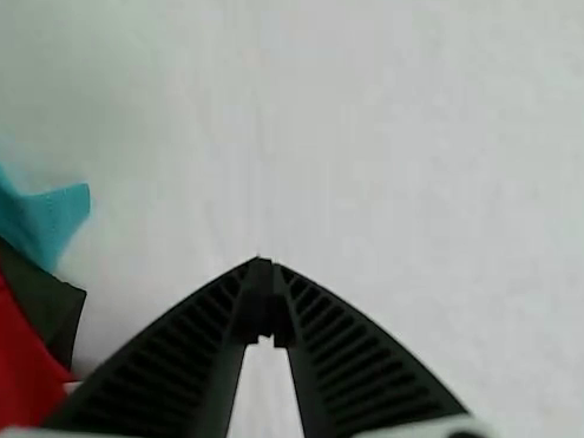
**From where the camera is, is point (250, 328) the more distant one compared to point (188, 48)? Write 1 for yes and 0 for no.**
0

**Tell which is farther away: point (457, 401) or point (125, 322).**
Point (125, 322)

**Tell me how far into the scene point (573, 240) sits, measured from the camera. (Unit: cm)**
21.0 centimetres

